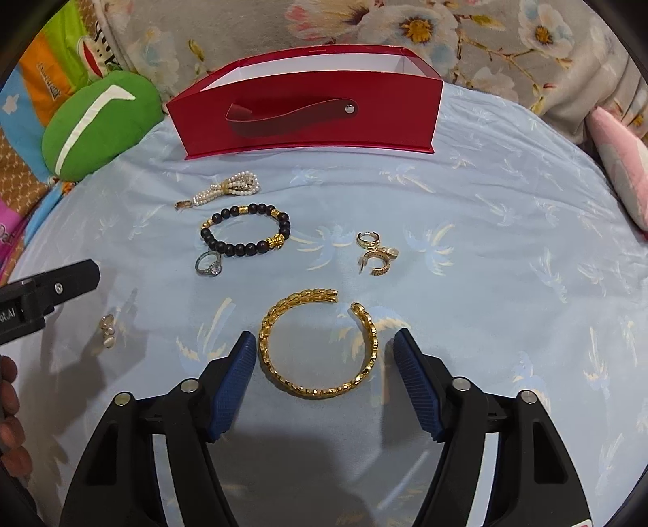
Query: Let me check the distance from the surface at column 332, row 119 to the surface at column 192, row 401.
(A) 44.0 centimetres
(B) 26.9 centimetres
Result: B
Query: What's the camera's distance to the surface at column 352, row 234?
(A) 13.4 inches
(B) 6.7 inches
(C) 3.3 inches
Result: B
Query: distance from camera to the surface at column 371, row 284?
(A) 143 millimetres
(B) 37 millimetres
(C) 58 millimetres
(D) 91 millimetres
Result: A
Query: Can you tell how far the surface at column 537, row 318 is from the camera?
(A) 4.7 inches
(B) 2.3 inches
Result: A
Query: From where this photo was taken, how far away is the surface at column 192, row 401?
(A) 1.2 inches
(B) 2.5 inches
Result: B
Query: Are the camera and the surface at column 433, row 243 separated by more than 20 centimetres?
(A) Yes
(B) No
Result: B
